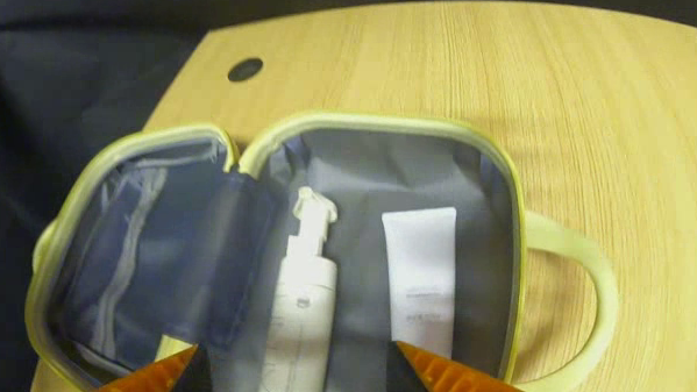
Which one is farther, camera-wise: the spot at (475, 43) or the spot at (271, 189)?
The spot at (475, 43)
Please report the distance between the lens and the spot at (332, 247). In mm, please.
Around 307 millimeters
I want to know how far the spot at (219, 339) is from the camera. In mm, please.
Around 243 millimeters
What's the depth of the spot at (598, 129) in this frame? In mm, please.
Around 324 millimeters
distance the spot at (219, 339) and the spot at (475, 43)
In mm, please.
Around 469 millimeters
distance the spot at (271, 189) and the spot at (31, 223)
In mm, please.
Around 601 millimeters
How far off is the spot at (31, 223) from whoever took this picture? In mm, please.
Around 545 millimeters
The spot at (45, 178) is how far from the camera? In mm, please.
Around 574 millimeters
